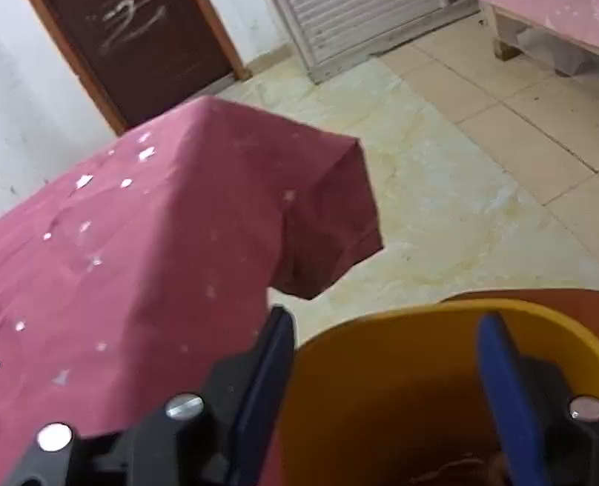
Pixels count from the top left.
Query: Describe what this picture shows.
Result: A gripper is held over an open yellow container beside a table draped in a pink cover, in a room with a tiled floor and a brown door in the background.
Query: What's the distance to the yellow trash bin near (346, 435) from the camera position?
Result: 0.31 m.
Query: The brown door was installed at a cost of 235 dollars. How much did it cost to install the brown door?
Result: It cost 235 dollars to install the brown door.
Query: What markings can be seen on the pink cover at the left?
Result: It has small, scattered whitish or silvery marks on it.
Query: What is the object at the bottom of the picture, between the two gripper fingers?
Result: It is a yellow bin or bucket with an open top.
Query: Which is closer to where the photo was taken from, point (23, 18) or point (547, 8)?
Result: Should be point (547, 8).
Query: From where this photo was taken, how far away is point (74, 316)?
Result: Its depth is about 0.21 m.
